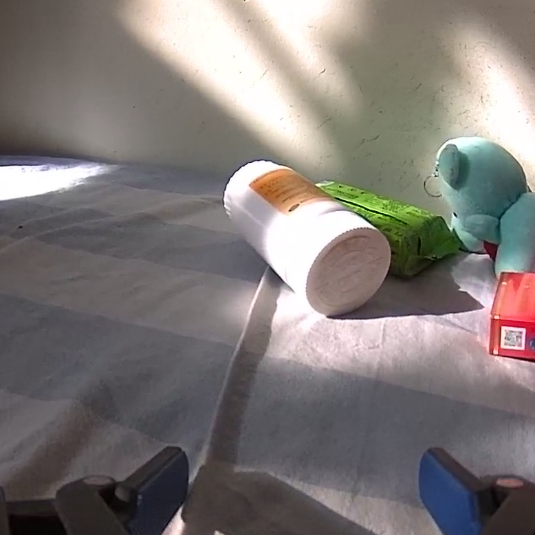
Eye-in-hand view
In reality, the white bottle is 4.6 cm wide.
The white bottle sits 23.6 cm from the camera.
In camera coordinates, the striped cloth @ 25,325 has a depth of 22.5 cm.
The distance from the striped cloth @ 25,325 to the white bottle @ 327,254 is 15.1 cm.
